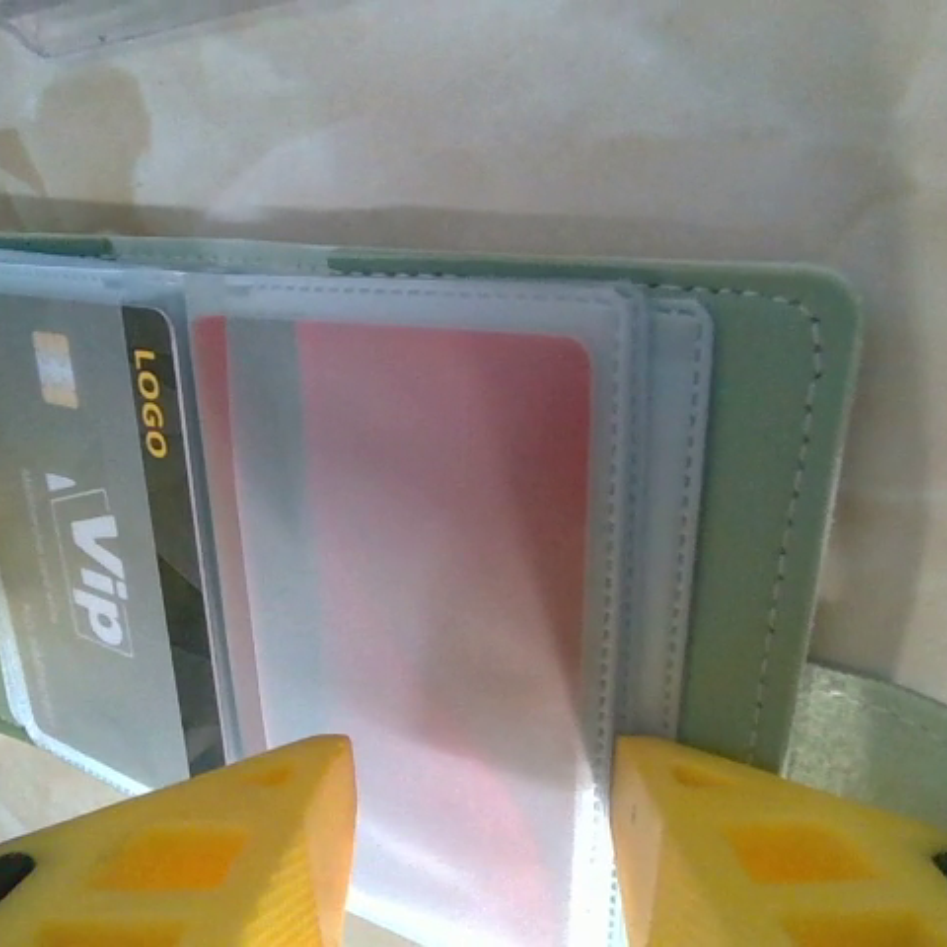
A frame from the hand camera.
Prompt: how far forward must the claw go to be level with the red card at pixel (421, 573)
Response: 9 millimeters

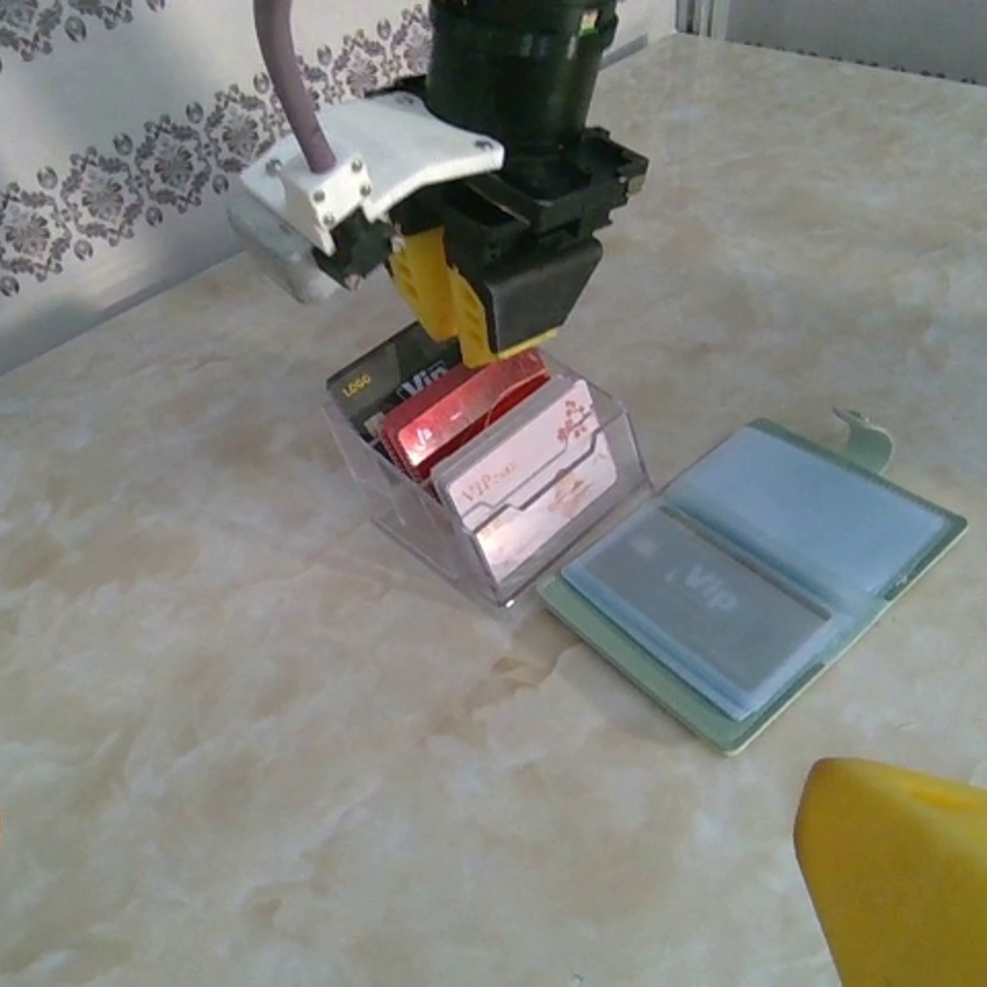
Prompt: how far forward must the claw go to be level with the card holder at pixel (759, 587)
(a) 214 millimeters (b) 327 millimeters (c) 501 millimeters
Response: a

